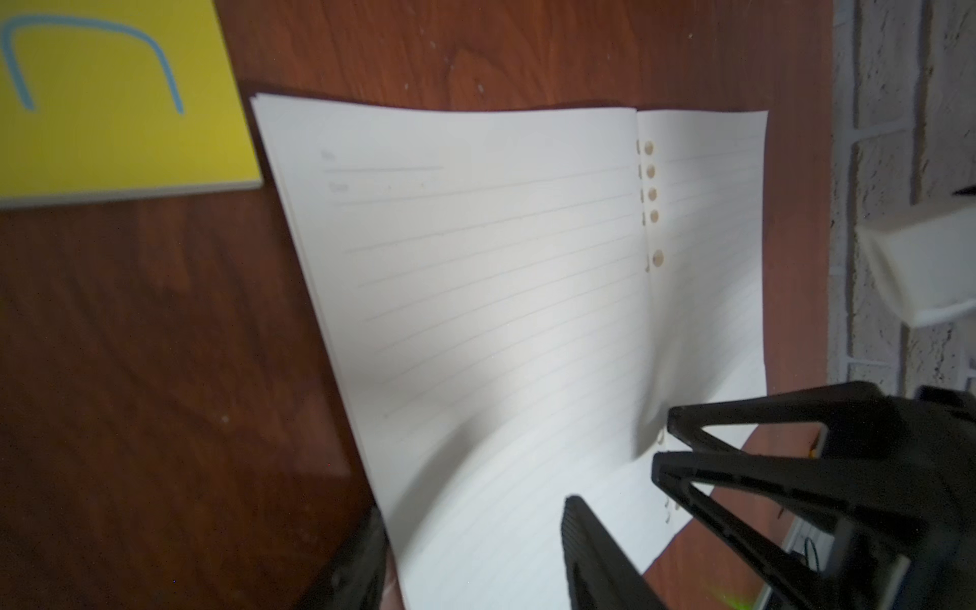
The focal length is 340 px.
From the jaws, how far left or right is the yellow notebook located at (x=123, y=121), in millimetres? Around 66 mm left.
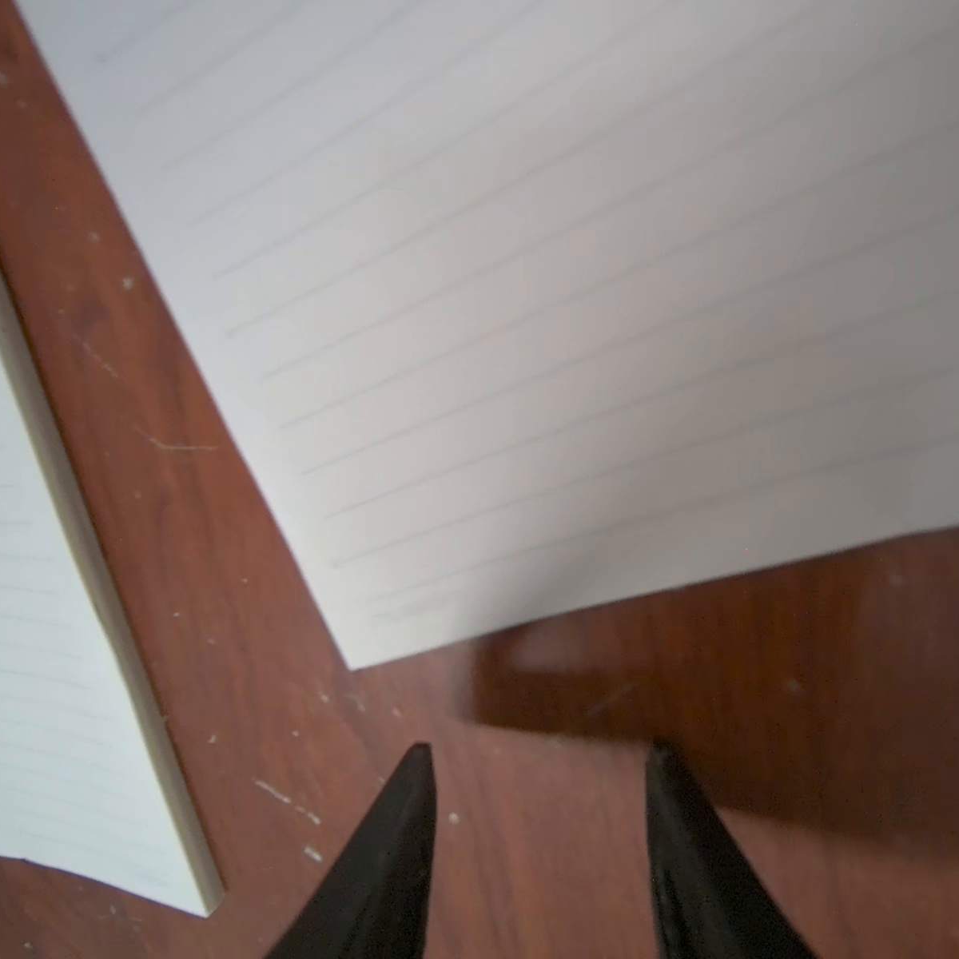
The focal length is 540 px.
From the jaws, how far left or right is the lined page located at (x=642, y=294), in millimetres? Around 11 mm right.
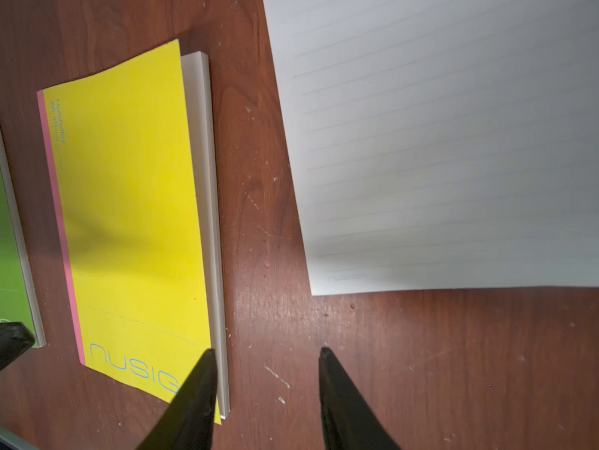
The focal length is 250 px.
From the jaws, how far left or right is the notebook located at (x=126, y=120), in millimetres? Around 95 mm left.
